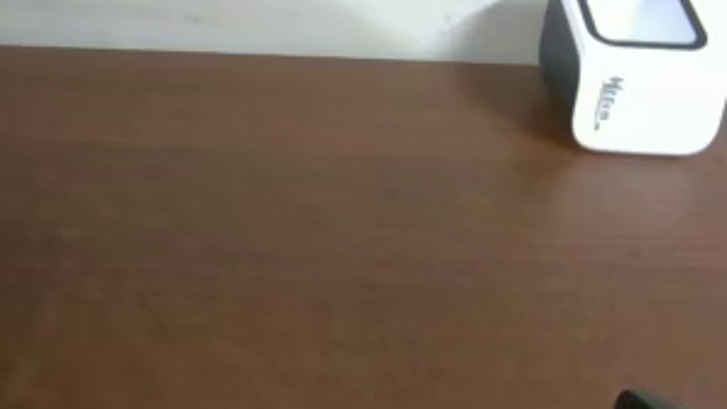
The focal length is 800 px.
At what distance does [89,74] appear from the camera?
0.55 m

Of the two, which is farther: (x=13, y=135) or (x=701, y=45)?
(x=701, y=45)

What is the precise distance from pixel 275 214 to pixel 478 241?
0.352ft

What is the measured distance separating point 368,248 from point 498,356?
0.287ft

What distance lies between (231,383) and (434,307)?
10.7cm

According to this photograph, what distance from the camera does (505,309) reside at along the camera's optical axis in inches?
15.41

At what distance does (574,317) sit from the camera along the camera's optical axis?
0.39 m

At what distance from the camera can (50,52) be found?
0.57 metres

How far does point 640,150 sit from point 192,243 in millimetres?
296

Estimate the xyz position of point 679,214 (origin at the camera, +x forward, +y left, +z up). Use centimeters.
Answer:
(48.2, -17.3, -0.4)

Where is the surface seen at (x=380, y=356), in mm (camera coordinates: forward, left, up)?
(354, -6, -65)

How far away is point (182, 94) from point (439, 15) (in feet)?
0.70

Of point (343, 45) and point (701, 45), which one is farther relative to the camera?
point (343, 45)

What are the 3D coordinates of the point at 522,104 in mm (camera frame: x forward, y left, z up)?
(582, -108, 71)

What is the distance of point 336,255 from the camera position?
40.8 cm

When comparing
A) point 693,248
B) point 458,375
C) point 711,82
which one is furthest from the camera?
point 711,82

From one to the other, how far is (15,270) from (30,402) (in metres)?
0.09

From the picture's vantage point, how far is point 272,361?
34.2 centimetres

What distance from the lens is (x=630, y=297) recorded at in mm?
412

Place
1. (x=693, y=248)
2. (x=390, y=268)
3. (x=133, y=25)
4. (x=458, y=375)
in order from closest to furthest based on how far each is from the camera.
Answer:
(x=458, y=375) → (x=390, y=268) → (x=693, y=248) → (x=133, y=25)

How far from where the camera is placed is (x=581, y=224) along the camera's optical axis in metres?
0.46

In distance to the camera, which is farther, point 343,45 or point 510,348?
point 343,45

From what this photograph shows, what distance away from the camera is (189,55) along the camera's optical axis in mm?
592
